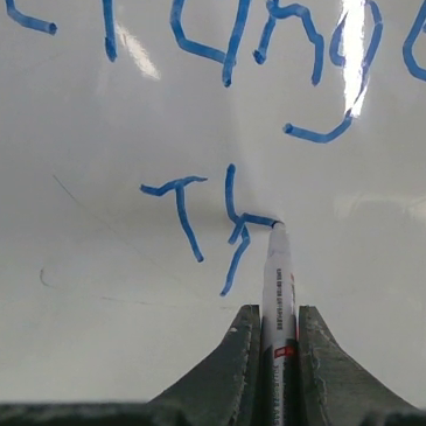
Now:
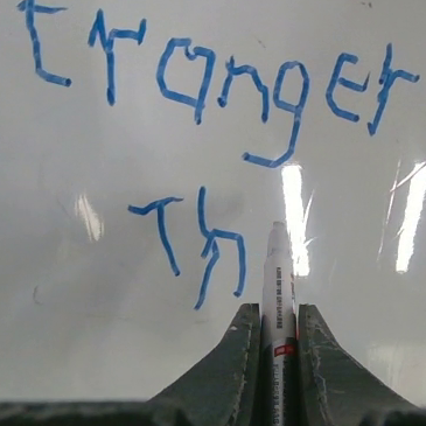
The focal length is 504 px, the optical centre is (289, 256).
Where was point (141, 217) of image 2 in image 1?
[157, 198]
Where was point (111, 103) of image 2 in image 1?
[111, 57]
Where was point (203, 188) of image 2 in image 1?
[232, 166]
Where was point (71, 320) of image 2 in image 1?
[84, 302]
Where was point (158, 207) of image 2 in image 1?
[176, 187]
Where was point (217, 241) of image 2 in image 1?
[248, 226]
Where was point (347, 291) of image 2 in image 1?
[397, 283]
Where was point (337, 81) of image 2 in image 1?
[422, 27]
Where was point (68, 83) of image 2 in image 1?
[52, 29]
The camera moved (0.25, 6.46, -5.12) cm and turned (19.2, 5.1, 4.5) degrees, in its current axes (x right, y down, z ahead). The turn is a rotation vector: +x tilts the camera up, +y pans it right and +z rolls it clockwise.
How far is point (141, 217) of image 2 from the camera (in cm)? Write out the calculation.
Same point in image 1: (157, 198)
Lens distortion: small
With the camera's turn undone = (157, 198) rotated by (-19.2, -5.1, -4.5) degrees = (106, 383)
Disparity in y = 383 - 217 = 166 px
Pixels from centre = 383 - 256 = 127 px
Depth = (focal length * move down - pixels from centre * move ahead) / disparity = (504 * 6.46 - 127 * (-5.12)) / 166 = (3255.84 - (-650.24)) / 166 = 3906.08 / 166 = 23.5 cm
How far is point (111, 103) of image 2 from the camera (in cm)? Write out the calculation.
Same point in image 1: (111, 57)
Lens distortion: small
With the camera's turn undone = (111, 57) rotated by (-19.2, -5.1, -4.5) degrees = (64, 247)
Disparity in y = 247 - 103 = 144 px
Pixels from centre = 247 - 256 = -9 px
Depth = (focal length * move down - pixels from centre * move ahead) / disparity = (504 * 6.46 - (-9) * (-5.12)) / 144 = (3255.84 - 46.08) / 144 = 3209.76 / 144 = 22.3 cm
